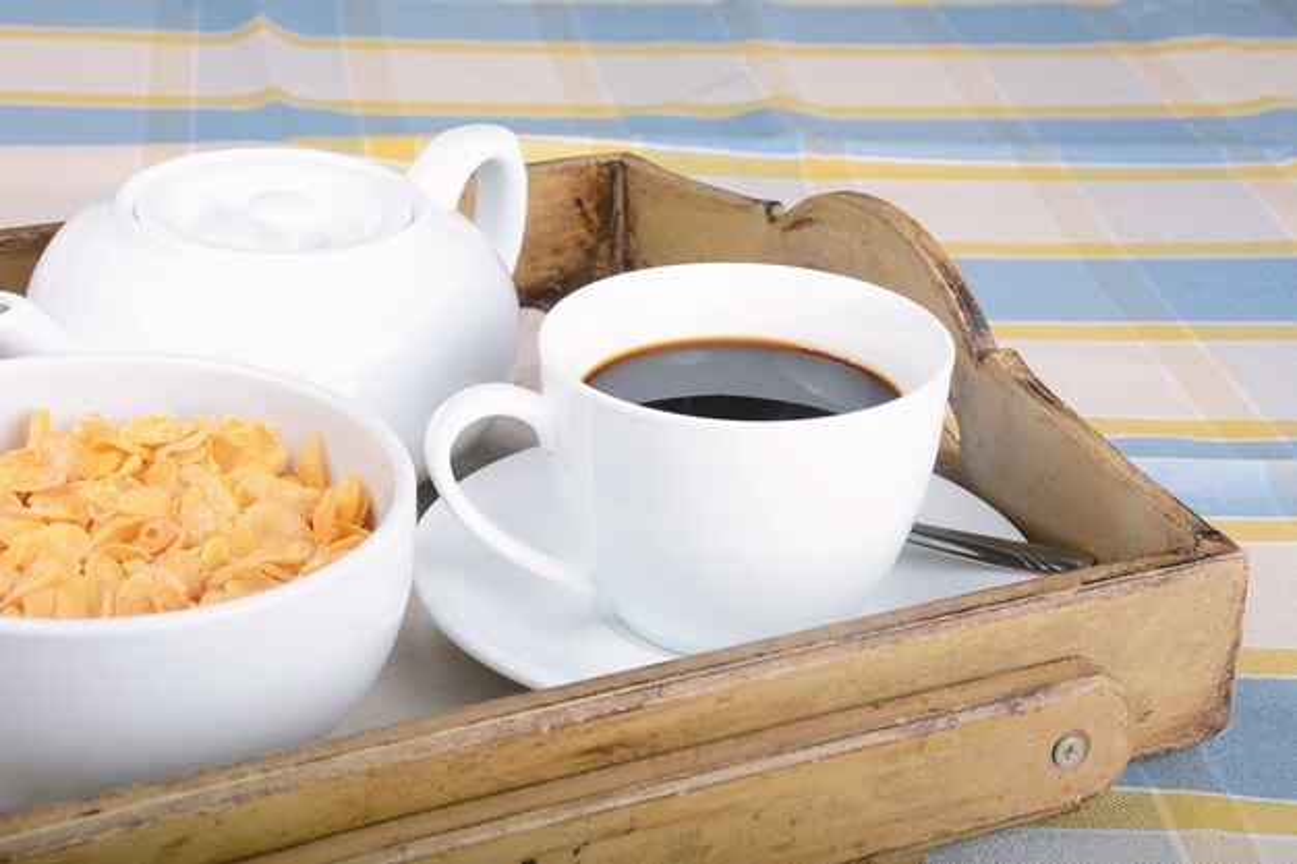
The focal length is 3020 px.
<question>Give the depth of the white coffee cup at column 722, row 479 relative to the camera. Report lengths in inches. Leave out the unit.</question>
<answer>26.2</answer>
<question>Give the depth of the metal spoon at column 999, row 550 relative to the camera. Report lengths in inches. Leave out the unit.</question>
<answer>28.5</answer>
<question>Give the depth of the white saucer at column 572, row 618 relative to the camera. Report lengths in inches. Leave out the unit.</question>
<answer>27.8</answer>
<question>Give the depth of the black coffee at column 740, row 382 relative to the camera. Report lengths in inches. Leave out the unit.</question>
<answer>28.4</answer>
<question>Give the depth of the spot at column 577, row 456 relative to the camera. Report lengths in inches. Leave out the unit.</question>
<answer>26.9</answer>
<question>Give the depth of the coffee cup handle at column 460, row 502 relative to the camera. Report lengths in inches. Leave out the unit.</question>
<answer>27.1</answer>
